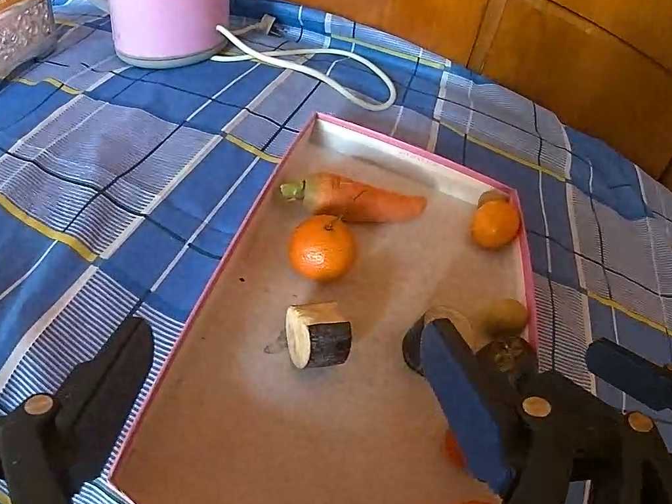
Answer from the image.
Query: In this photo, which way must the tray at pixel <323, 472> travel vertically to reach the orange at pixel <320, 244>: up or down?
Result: up
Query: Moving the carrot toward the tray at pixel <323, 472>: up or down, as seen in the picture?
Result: down
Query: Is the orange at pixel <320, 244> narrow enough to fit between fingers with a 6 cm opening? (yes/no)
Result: yes
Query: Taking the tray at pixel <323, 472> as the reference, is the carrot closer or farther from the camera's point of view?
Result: farther
